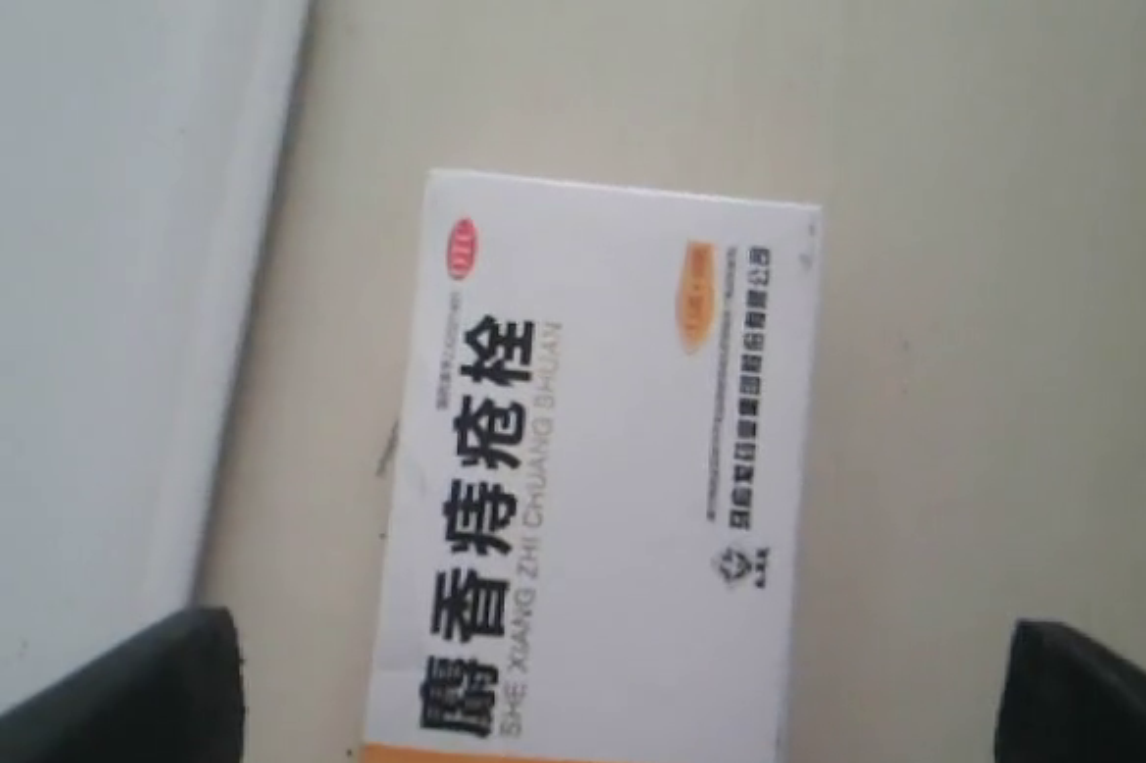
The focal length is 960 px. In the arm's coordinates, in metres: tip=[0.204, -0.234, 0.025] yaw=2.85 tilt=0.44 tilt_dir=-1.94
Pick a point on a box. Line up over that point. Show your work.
Box: pixel (611, 510)
Spot straight below the gripper: (637, 684)
Error right in the image ≈ -0.003 m
Error up in the image ≈ 0.021 m
Image right, in the arm's axes = (cos(yaw), sin(yaw)) = (cos(2.85), sin(2.85)) = (-0.958, 0.287)
Image up, in the arm's axes = (-sin(yaw), cos(yaw)) = (-0.287, -0.958)
Move = error right × image right + error up × image up = -0.003 × (-0.958, 0.287) + 0.021 × (-0.287, -0.958) = (-0.003, -0.021) m
New position = tip + move = (0.204, -0.234) + (-0.003, -0.021) = (0.201, -0.255) m
Length of the move = √((-0.003)² + (-0.021)²) = 0.021 m
Already lined up (within 0.02 m)? 0.021 ≥ 0.02, so no
